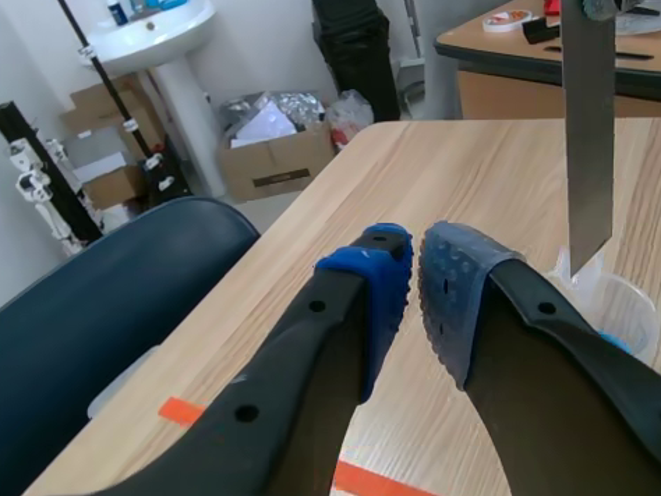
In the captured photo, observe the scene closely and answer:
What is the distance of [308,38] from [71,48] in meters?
1.003

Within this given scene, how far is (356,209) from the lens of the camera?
2.208ft

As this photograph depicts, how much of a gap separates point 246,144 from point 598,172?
207.8cm

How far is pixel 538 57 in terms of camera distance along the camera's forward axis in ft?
2.774

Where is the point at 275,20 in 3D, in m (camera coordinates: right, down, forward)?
(-0.241, -1.006, 2.440)

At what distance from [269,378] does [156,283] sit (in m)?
0.594

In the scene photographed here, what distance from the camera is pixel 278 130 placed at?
227.6 cm

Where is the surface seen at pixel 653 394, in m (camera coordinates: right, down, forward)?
(0.039, 0.018, 0.063)

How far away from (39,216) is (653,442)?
7.476 ft

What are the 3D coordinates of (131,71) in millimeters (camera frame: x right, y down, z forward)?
(-762, -679, 2155)

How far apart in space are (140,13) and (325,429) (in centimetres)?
262.3

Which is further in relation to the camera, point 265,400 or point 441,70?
point 441,70

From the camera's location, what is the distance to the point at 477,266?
98 millimetres

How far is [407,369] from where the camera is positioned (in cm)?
45.2

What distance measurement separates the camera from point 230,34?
2440mm

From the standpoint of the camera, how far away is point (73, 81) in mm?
2429

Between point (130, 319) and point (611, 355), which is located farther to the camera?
point (130, 319)

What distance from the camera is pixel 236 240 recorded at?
2.195 feet

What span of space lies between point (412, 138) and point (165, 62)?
1.713 meters

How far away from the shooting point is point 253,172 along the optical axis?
2.291 m

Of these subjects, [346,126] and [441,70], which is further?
[346,126]

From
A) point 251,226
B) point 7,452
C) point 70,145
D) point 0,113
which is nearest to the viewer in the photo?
point 7,452

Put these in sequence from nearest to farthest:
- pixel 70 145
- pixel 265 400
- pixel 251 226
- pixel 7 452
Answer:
pixel 265 400, pixel 7 452, pixel 251 226, pixel 70 145
